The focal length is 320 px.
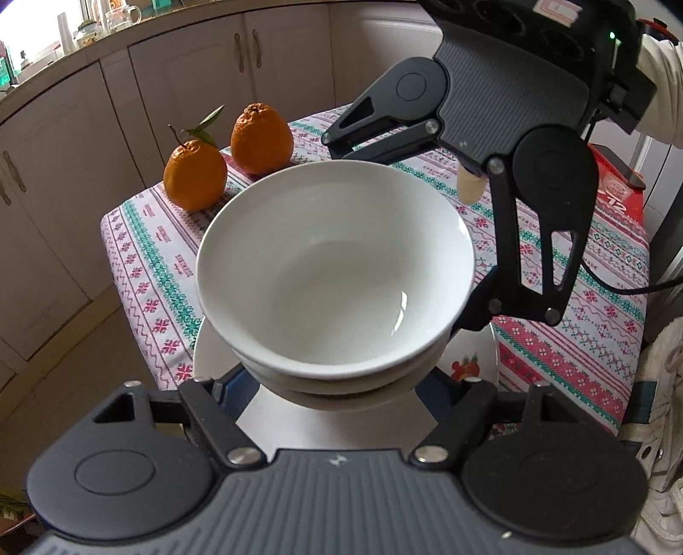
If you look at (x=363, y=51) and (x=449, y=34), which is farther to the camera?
(x=363, y=51)

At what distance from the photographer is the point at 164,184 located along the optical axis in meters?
0.310

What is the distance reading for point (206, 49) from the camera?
697mm

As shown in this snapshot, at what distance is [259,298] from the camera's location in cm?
14.2

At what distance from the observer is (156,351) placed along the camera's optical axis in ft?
0.745

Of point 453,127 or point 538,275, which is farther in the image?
point 538,275

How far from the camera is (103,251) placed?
0.813 meters

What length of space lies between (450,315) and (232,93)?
1.069 meters

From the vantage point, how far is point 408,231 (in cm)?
15.1

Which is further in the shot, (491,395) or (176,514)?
(491,395)

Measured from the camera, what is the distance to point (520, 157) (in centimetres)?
11.4

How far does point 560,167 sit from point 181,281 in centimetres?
29.8

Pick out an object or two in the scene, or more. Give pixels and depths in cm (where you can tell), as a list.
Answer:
- striped patterned cloth (153, 264): 28.8 cm
- white plate (470, 362): 18.4 cm
- red box (619, 192)

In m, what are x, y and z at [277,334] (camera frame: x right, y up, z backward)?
(-0.028, -0.021, -0.142)

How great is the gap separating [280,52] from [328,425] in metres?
1.154

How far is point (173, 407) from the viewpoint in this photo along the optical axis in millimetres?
86

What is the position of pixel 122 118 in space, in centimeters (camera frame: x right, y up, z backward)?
(-60.5, 47.2, -64.5)

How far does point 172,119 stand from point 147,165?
0.159 m
